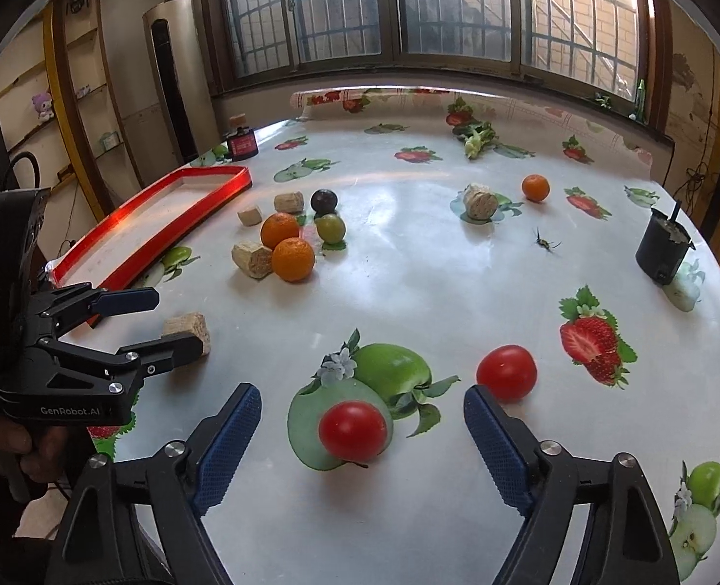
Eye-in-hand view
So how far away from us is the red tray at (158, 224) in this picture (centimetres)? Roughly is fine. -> 36 centimetres
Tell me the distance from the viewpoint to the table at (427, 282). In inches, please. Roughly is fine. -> 9 inches
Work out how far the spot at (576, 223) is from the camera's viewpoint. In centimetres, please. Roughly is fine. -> 28 centimetres
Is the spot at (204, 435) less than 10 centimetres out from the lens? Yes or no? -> yes
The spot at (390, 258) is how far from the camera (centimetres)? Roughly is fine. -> 25 centimetres
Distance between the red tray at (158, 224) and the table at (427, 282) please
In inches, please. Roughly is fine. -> 15 inches
